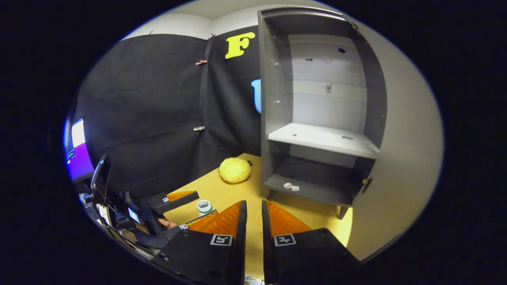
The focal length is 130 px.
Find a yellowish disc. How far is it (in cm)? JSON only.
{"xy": [235, 166], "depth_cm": 56.4}
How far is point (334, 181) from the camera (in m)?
0.39
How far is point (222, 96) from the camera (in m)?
0.85
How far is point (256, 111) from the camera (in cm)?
78.2
